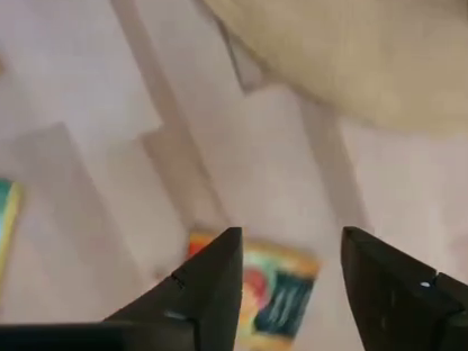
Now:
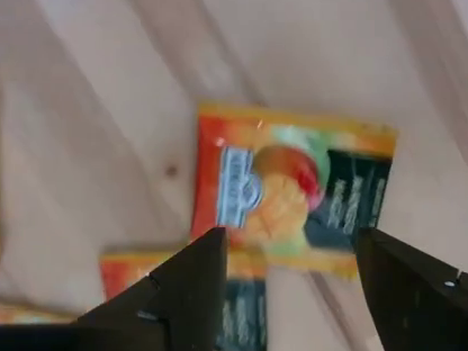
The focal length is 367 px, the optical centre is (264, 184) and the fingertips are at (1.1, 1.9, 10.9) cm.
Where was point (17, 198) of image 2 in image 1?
[17, 288]
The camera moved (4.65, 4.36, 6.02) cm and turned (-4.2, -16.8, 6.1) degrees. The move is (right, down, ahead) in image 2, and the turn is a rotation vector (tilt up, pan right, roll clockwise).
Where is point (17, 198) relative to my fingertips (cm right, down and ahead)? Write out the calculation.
In image 1: (17, 288)
Lens distortion: small
Corrected for the turn = (17, 288) rotated by (4.2, 16.8, -6.1) degrees = (162, 265)
Parallax in x = 162 - 17 = 145 px
Pixels from centre = 162 - 264 = -102 px
Depth = (focal length * move right - pixels from centre * move ahead) / parallax = (367 * 4.65 - (-102) * 6.02) / 145 = (1706.55 - (-614.04)) / 145 = 2320.59 / 145 = 16.0 cm
Right of the camera = (x - centre x) * depth / focal length = (17 - 264) * 16.0 / 367 = -10.8 cm
Down from the camera = (y - centre y) * depth / focal length = (198 - 184) * 16.0 / 367 = 0.6 cm
From the fingertips = (right, down, depth) - fingertips = (-10.8, 0.6, 16.0) - (1.1, 1.9, 10.9) = (-11.9, -1.3, 5.1) cm
Would the fingertips close on that exact spot? no
